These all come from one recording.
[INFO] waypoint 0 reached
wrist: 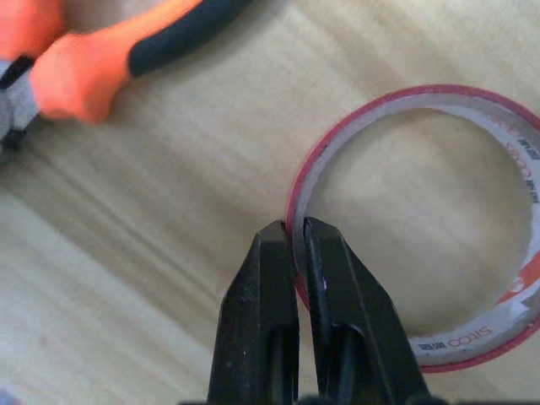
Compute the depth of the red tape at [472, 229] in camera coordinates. approx. 10.7 centimeters
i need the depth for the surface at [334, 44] approx. 9.7 centimeters
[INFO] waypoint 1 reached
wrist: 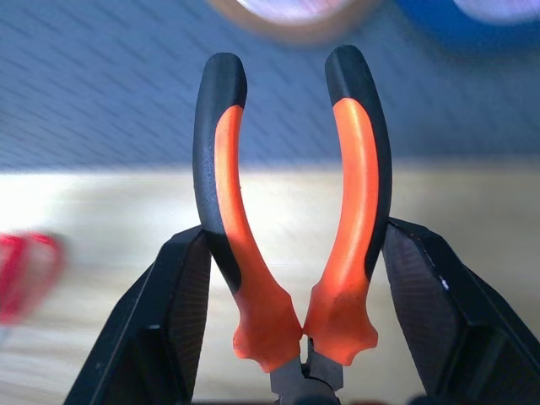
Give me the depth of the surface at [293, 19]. approx. 18.5 centimeters
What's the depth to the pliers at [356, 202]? approx. 8.9 centimeters
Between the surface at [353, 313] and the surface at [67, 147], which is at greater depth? the surface at [67, 147]
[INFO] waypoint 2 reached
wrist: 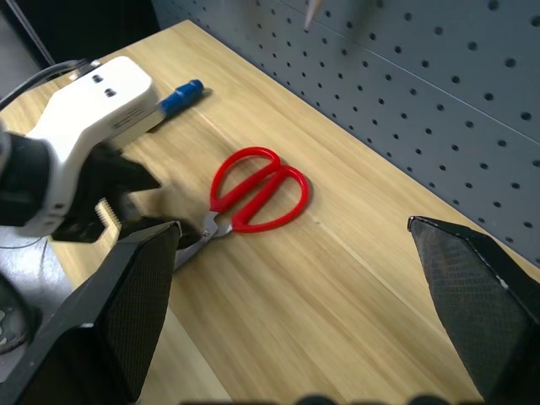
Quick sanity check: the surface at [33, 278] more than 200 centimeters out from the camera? no
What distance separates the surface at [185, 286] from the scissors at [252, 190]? approx. 10.4 centimeters
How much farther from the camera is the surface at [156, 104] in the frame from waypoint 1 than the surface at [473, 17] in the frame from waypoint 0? 16.4 centimeters
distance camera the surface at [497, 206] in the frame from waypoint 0 approx. 10.6 centimeters
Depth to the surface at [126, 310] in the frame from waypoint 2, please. approx. 6.8 centimeters
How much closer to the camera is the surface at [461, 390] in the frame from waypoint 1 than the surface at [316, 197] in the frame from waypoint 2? 23.4 centimeters
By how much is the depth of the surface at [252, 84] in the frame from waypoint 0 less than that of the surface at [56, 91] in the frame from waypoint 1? 16.0 centimeters
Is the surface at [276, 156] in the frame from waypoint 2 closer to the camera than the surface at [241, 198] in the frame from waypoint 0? no
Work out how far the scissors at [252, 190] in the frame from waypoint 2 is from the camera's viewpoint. approx. 30.8 centimeters
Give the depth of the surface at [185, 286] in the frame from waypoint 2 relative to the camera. approx. 26.1 centimeters
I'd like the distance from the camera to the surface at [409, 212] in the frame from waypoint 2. approx. 28.8 centimeters
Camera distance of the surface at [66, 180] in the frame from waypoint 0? approx. 10.5 centimeters
